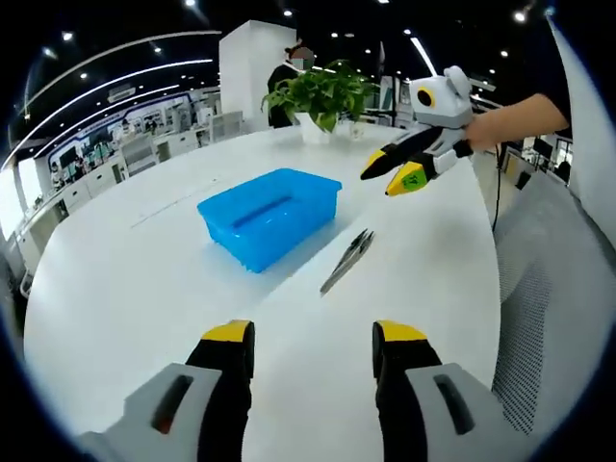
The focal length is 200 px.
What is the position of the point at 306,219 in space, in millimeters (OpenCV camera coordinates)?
(-7, -14, 248)

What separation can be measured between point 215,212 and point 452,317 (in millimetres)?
315

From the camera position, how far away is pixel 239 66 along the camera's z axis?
2346mm

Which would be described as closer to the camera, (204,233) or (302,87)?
(204,233)

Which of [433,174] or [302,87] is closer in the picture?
[433,174]

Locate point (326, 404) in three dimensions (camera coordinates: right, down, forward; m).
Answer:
(0.010, 0.123, 0.105)

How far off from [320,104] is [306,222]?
0.543 meters

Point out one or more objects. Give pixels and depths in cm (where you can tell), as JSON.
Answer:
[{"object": "blue container", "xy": [271, 215]}, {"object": "metal tweezers", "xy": [347, 259], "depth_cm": 23.2}, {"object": "potted plant", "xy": [321, 99], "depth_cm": 58.0}]

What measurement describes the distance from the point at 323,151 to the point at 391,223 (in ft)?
1.439

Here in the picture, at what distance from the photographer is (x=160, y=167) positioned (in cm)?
65.0

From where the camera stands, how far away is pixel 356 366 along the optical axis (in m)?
0.131

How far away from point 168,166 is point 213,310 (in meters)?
0.767

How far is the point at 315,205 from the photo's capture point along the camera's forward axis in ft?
0.825

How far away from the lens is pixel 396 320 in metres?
0.163

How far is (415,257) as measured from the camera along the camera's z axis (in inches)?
9.07

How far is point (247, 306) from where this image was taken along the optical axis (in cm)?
17.7

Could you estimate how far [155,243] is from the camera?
25.1cm

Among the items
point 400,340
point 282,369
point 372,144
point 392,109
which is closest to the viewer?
point 400,340
